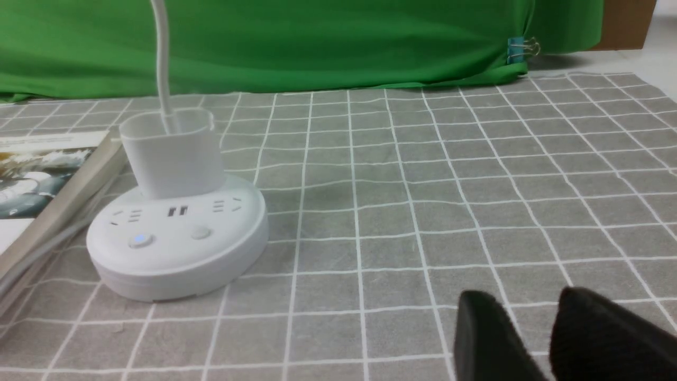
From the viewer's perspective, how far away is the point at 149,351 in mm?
303

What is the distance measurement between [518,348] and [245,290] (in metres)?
0.277

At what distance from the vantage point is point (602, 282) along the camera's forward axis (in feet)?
1.099

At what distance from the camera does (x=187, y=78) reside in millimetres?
628

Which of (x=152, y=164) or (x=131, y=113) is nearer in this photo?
(x=152, y=164)

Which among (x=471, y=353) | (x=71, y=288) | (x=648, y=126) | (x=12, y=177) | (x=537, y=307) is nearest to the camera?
(x=471, y=353)

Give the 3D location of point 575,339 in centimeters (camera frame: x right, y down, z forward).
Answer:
(4.5, 2.8, 9.6)

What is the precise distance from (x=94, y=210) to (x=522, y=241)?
363 mm

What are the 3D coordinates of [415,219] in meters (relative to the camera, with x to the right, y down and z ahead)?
(0.056, 0.017, 0.401)

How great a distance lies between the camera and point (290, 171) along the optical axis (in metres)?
0.471

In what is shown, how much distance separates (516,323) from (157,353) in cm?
22.8

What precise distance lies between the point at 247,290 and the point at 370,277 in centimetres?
8.9

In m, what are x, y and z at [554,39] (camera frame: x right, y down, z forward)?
(0.272, -0.211, 0.636)

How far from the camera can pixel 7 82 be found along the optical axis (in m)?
0.633

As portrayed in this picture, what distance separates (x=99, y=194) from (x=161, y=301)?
0.162 metres

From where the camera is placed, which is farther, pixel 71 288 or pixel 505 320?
pixel 71 288

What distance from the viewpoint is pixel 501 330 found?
92 millimetres

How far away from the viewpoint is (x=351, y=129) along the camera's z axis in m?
0.539

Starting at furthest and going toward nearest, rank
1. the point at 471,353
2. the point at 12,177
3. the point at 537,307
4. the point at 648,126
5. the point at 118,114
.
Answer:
the point at 118,114 → the point at 648,126 → the point at 12,177 → the point at 537,307 → the point at 471,353

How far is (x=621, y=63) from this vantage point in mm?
669

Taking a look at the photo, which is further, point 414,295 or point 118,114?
point 118,114

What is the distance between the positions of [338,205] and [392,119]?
0.574ft

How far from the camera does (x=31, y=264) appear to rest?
35.7cm
